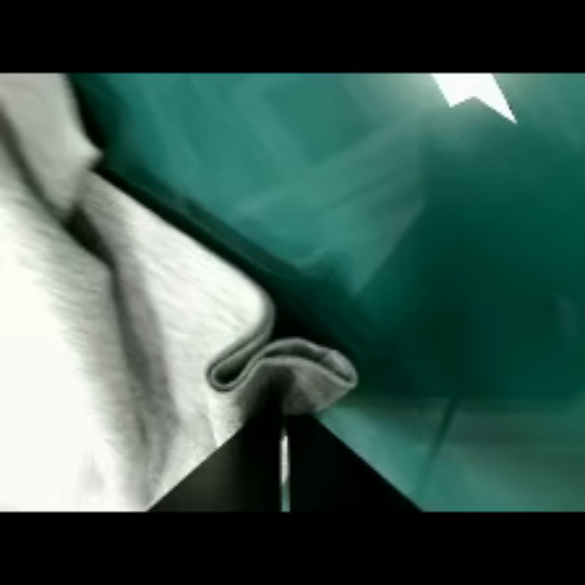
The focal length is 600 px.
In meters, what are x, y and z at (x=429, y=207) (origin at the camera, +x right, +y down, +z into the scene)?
(0.031, -0.021, 0.106)

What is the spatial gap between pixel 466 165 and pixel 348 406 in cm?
6.8

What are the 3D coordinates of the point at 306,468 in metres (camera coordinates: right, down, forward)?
(0.011, 0.030, 0.123)

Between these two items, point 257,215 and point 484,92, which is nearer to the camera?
point 484,92

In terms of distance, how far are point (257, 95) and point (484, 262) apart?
0.051 meters

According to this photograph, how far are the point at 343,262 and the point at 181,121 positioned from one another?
0.044 meters

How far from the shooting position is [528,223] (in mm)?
99

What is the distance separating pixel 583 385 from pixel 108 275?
10.5cm

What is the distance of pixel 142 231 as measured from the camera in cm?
13.9

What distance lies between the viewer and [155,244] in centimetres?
13.9

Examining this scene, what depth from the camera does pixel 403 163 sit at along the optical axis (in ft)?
0.340

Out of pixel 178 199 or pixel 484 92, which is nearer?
pixel 484 92

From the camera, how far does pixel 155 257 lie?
0.461ft

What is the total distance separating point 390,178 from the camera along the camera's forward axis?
107 millimetres

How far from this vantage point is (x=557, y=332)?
10.9cm

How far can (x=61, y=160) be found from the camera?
0.449ft

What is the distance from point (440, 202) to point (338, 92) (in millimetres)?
26

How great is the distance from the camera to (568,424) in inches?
4.73

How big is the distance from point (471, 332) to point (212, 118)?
0.217 feet

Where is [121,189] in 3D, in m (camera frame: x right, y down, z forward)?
(-0.031, -0.032, 0.141)

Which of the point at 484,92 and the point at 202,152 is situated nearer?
the point at 484,92
